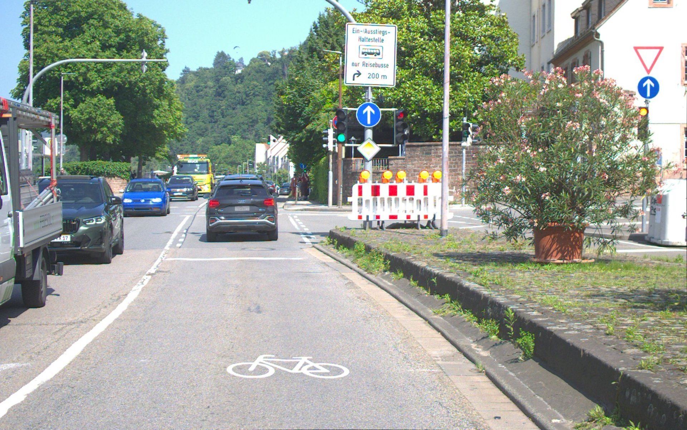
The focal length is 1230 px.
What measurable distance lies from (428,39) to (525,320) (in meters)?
40.7

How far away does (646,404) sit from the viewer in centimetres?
677

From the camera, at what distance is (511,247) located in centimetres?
2019

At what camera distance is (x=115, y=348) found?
37.1 feet

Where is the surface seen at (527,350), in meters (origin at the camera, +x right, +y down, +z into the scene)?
(1.53, 1.14, 10.05)

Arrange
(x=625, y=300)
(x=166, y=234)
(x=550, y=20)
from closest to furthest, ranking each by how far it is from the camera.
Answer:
(x=625, y=300) → (x=166, y=234) → (x=550, y=20)

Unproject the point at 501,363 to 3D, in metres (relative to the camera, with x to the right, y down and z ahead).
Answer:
(1.30, 1.23, 9.98)

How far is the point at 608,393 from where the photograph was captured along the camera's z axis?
7.60m

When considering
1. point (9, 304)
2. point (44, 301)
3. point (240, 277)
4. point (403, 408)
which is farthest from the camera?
point (240, 277)

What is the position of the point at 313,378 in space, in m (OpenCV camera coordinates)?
(-0.21, 1.30, 9.60)

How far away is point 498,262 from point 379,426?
29.2ft

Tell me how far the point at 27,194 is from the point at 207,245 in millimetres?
14010

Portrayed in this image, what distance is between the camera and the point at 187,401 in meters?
8.52

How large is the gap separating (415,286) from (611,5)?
37.8 meters

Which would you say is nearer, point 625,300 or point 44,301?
point 625,300

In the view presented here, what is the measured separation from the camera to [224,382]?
9.31 meters

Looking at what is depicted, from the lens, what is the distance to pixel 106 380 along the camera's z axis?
9.53 m

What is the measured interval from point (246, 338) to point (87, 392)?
9.99 ft

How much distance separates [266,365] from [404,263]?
891cm

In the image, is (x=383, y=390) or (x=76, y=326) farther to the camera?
(x=76, y=326)

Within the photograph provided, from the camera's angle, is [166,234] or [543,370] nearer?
[543,370]

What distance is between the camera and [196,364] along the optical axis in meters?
10.3

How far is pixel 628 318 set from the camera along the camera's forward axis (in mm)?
9759
